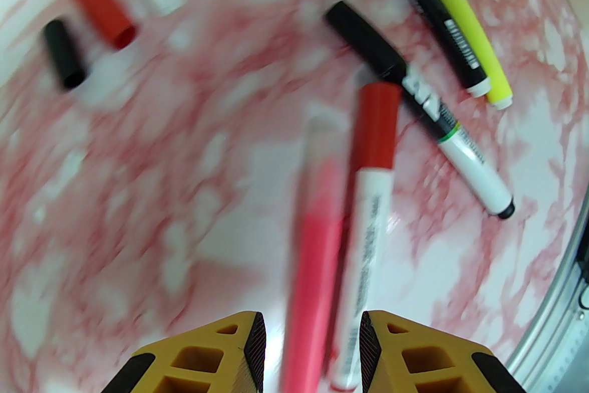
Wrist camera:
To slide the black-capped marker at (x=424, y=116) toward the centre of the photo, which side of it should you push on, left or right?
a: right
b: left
a
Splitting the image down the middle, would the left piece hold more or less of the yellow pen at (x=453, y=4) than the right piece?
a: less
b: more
a
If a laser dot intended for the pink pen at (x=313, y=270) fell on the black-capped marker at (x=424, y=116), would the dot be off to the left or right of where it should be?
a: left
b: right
b
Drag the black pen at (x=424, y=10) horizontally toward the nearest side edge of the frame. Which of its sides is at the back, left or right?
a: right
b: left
b
